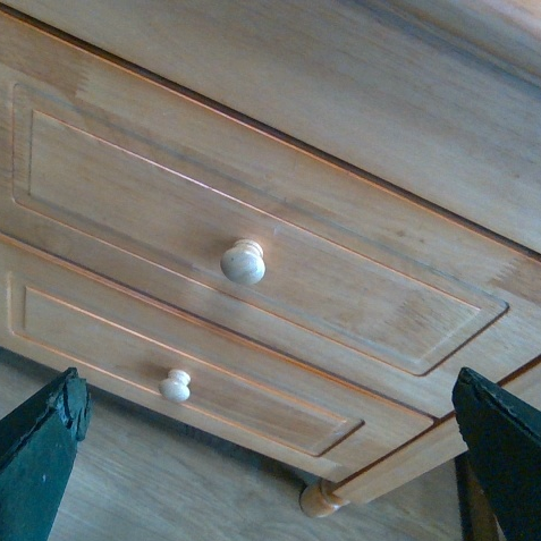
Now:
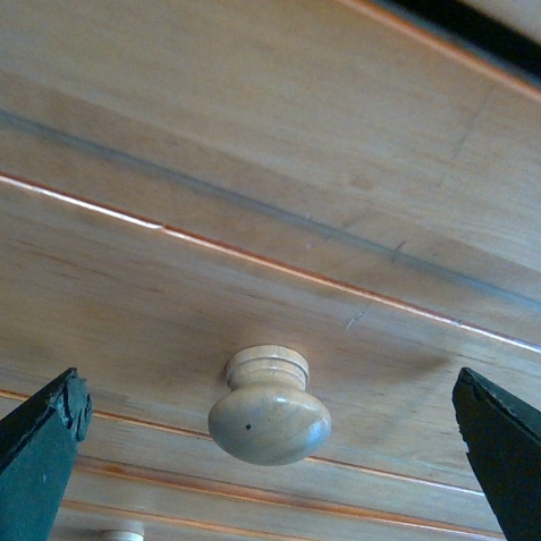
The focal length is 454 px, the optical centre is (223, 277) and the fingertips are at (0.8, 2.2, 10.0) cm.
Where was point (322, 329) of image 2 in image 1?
[265, 233]
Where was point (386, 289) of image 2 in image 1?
[284, 216]
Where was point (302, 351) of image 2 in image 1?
[260, 243]
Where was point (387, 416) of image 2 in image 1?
[301, 285]
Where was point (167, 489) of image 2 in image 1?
[206, 331]
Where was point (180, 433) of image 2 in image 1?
[212, 290]
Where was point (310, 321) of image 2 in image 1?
[260, 229]
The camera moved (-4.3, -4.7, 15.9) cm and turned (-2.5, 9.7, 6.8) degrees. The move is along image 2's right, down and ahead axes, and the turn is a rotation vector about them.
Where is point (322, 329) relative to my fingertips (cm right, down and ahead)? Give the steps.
Match in image 1: (265, 233)
Lens distortion: small
With the camera's turn undone = (265, 233) rotated by (2.5, -9.7, -6.8) degrees = (181, 213)
Disparity in x = 181 - 322 = -141 px
Pixels from centre = 181 - 223 = -42 px
Depth = (focal length * move right - pixels from centre * move ahead) / disparity = (454 * (-4.3) - (-42) * 15.9) / (-141) = (-1952.2 - (-667.8)) / (-141) = -1284.4 / (-141) = 9.1 cm
Right of the camera = (x - centre x) * depth / focal length = (322 - 223) * 9.1 / 454 = 2.0 cm
Down from the camera = (y - centre y) * depth / focal length = (329 - 277) * 9.1 / 454 = 1.0 cm
Offset = (right, down, depth) - fingertips = (2.0, 1.0, 9.1) - (0.8, 2.2, 10.0) = (1.2, -1.2, -0.9) cm
Between the fingers? maybe
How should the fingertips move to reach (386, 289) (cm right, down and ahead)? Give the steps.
Match in image 1: (284, 216)
Lens distortion: small
With the camera's turn undone = (284, 216) rotated by (2.5, -9.7, -6.8) degrees = (198, 194)
Disparity in x = 198 - 386 = -188 px
Pixels from centre = 198 - 223 = -25 px
Depth = (focal length * move right - pixels from centre * move ahead) / disparity = (454 * (-4.3) - (-25) * 15.9) / (-188) = (-1952.2 - (-397.5)) / (-188) = -1554.7 / (-188) = 8.3 cm
Right of the camera = (x - centre x) * depth / focal length = (386 - 223) * 8.3 / 454 = 3.0 cm
Down from the camera = (y - centre y) * depth / focal length = (289 - 277) * 8.3 / 454 = 0.2 cm
Offset = (right, down, depth) - fingertips = (3.0, 0.2, 8.3) - (0.8, 2.2, 10.0) = (2.2, -2.0, -1.7) cm
Between the fingers? no
